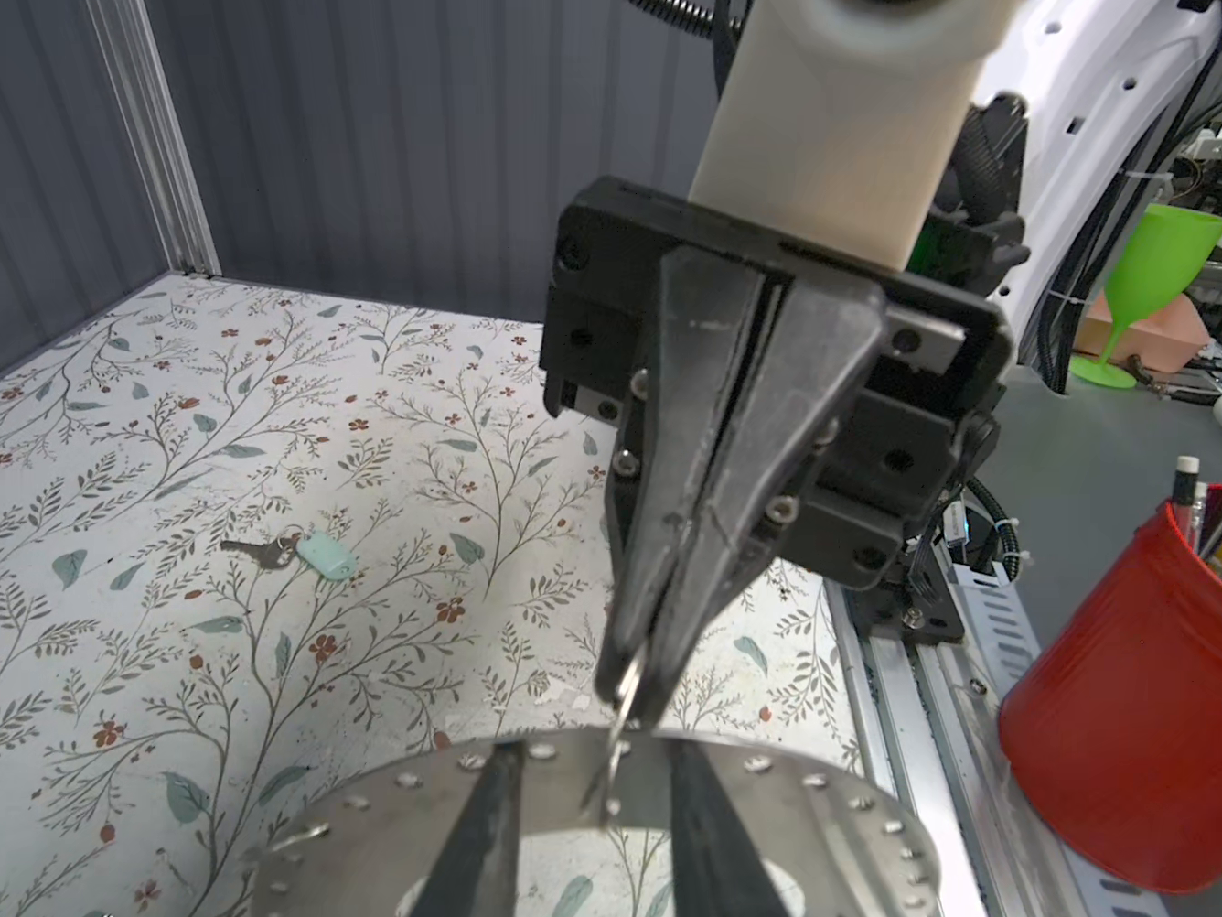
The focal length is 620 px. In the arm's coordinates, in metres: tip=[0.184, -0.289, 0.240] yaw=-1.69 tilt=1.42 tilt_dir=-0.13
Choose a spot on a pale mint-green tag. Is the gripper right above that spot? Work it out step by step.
Pale mint-green tag: pixel (326, 556)
Where the gripper would land: (587, 786)
Offset right in the image ~ -0.169 m
Offset up in the image ~ 0.252 m
Image right, in the arm's axes = (cos(yaw), sin(yaw)) = (cos(-1.69), sin(-1.69)) = (-0.119, -0.993)
Image up, in the arm's axes = (-sin(yaw), cos(yaw)) = (0.993, -0.119)
Move = offset right * image right + offset up * image up = -0.169 * (-0.119, -0.993) + 0.252 * (0.993, -0.119) = (0.270, 0.138) m
Goal = tip + move = (0.184, -0.289) + (0.270, 0.138) = (0.454, -0.151) m
Distance to move = sqrt(0.270**2 + 0.138**2) = 0.303 m
Lined up (within 0.02 m)? 0.303 >= 0.02, so no
